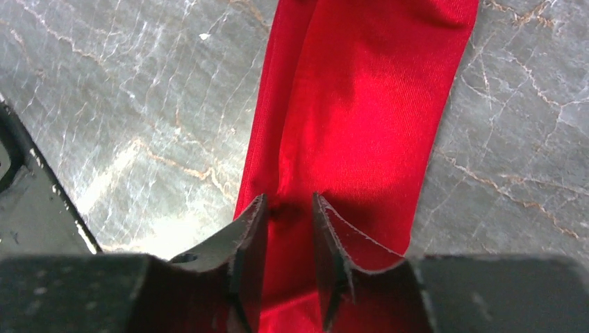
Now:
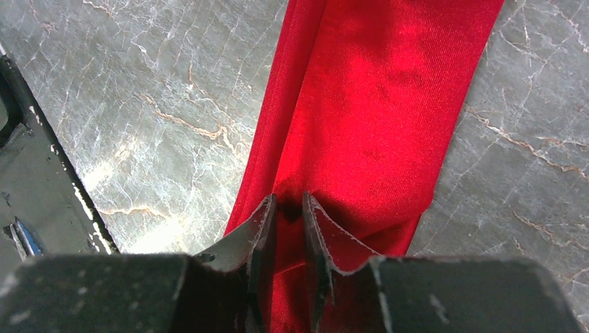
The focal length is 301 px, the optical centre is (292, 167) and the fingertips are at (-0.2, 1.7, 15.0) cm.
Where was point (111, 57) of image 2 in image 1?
[102, 103]
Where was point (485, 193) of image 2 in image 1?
[455, 227]
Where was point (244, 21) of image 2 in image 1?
[223, 68]
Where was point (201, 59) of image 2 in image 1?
[186, 104]
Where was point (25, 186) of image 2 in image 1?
[31, 225]
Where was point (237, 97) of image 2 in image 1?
[222, 140]
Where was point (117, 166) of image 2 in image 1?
[116, 205]
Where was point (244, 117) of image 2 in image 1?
[230, 159]
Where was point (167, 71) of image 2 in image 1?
[156, 115]
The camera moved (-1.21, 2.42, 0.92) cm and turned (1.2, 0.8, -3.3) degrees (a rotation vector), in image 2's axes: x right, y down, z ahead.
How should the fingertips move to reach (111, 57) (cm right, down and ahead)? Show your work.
In image 1: (102, 103)
Lens distortion: small
Corrected for the turn = (102, 103) rotated by (-1.2, -0.8, 3.3) degrees = (101, 98)
Shift in y = 98 - 57 = 41 px
Pixels from centre = 98 - 167 = -69 px
Depth = (focal length * move down - pixels from centre * move ahead) / shift = (301 * 2.42 - (-69) * 0.92) / 41 = (728.42 - (-63.48)) / 41 = 791.9 / 41 = 19.3 cm
Right of the camera ≈ -11.8 cm
Down from the camera ≈ -7.1 cm
From the fingertips = (right, down, depth) - fingertips = (-11.8, -7.1, 19.3) - (-0.2, 1.7, 15.0) = (-11.6, -8.8, 4.3) cm
Between the fingers? no
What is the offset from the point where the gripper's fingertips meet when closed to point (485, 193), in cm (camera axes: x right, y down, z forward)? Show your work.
In image 1: (455, 227)
Lens distortion: small
Corrected for the turn = (455, 227) rotated by (-1.2, -0.8, 3.3) degrees = (446, 242)
Shift in y = 242 - 193 = 49 px
Pixels from centre = 242 - 167 = 75 px
Depth = (focal length * move down - pixels from centre * move ahead) / shift = (301 * 2.42 - 75 * 0.92) / 49 = (728.42 - 69) / 49 = 659.42 / 49 = 13.5 cm
Right of the camera = (x - centre x) * depth / focal length = (485 - 292) * 13.5 / 301 = 8.7 cm
Down from the camera = (y - centre y) * depth / focal length = (193 - 167) * 13.5 / 301 = 1.2 cm
From the fingertips = (right, down, depth) - fingertips = (8.7, 1.2, 13.5) - (-0.2, 1.7, 15.0) = (8.9, -0.5, -1.5) cm
Between the fingers? no
